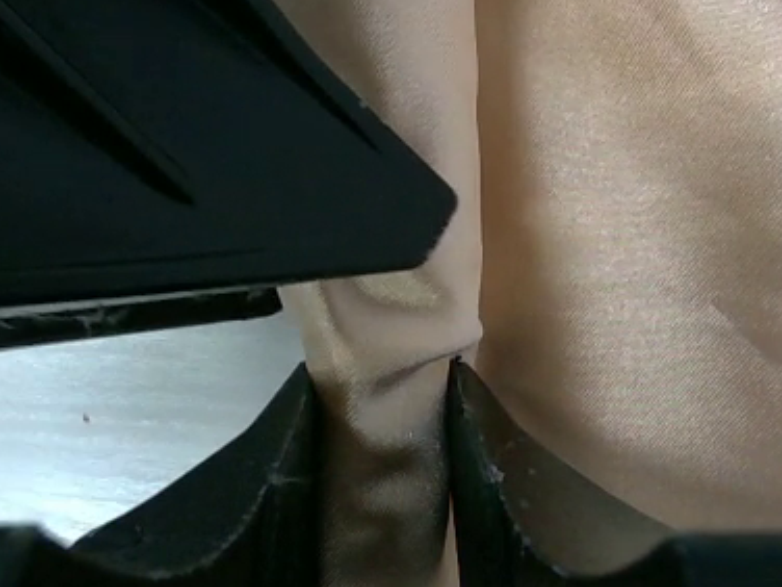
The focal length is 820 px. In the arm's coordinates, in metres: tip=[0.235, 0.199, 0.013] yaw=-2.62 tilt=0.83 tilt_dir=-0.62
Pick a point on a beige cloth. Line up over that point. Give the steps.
Beige cloth: at (735, 34)
Spot straight below the gripper: (385, 394)
Offset right in the picture ≈ 0.056 m
Offset up in the picture ≈ 0.061 m
Picture right, in the arm's axes = (cos(yaw), sin(yaw)) = (cos(-2.62), sin(-2.62)) = (-0.867, -0.498)
Picture up, in the arm's axes = (-sin(yaw), cos(yaw)) = (0.498, -0.867)
Move = offset right × picture right + offset up × picture up = 0.056 × (-0.867, -0.498) + 0.061 × (0.498, -0.867) = (-0.018, -0.081) m
Goal = tip + move = (0.235, 0.199) + (-0.018, -0.081) = (0.217, 0.118) m
Length of the move = √((-0.018)² + (-0.081)²) = 0.083 m
Lined up already (within 0.02 m)? 0.083 ≥ 0.02, so no
